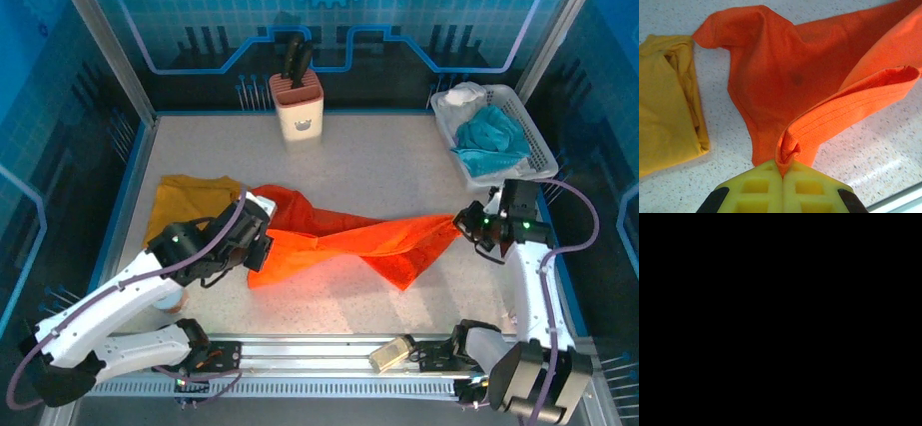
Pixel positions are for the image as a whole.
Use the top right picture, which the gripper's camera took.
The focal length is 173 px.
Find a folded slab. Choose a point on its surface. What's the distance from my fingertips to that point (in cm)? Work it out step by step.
Where the fingertips would meet: pixel (782, 169), depth ≈ 9.3 cm
Folded slab: pixel (665, 102), depth ≈ 30.3 cm
Forward = object depth − fingertip depth = 30.3 − 9.3 = 21.0 cm
Right of the fingertips ≈ -20.5 cm
Down from the fingertips ≈ -4.1 cm
Total distance = √(forward² + right² + down²) = √(21.0² + (-20.5)² + (-4.1)²) = 29.6 cm
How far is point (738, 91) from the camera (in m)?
0.313
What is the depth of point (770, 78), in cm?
29.9
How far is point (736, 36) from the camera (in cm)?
29.9
